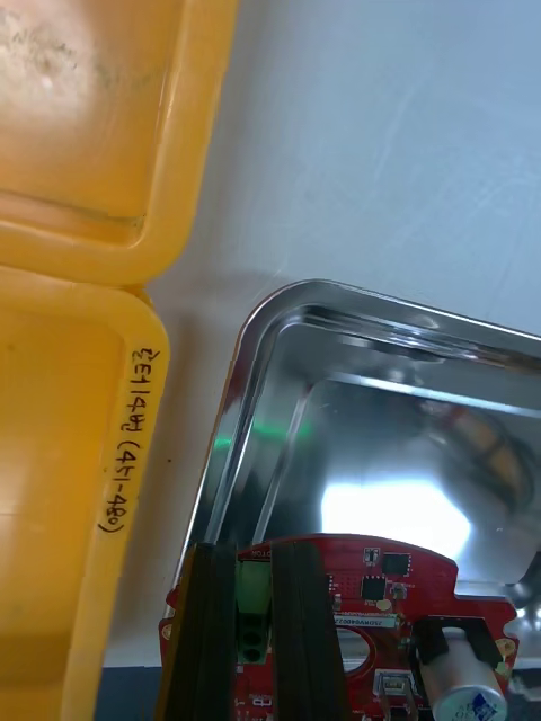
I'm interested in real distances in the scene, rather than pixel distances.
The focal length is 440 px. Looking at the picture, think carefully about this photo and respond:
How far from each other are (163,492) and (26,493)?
76 mm

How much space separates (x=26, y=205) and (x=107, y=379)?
0.092 metres

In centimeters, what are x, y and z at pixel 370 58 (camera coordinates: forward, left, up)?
(21.2, -5.4, 14.1)

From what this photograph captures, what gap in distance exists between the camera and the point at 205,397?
252mm

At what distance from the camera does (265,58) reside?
0.203m

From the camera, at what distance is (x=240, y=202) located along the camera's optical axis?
222mm

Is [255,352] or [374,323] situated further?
[374,323]

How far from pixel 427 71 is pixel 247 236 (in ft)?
0.399

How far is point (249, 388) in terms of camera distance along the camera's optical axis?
236mm

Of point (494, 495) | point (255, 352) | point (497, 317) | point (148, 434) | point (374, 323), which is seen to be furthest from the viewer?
point (494, 495)

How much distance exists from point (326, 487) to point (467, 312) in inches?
5.54

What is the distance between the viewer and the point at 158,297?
229 millimetres

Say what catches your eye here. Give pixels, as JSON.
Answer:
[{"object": "round red circuit board", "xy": [382, 587]}]

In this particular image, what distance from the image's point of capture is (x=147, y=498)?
0.266 m

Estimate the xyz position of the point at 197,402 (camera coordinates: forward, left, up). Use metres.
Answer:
(0.252, 0.035, -0.030)

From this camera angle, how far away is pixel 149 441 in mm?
179

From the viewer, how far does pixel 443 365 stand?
0.276m

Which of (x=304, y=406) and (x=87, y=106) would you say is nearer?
(x=87, y=106)
